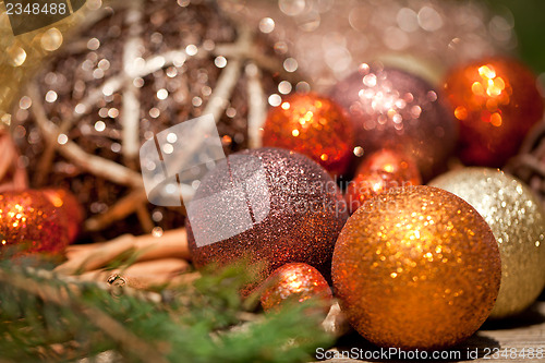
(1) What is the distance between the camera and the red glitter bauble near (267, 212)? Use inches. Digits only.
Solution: 12.3
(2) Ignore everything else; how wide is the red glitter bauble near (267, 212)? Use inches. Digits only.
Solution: 2.4
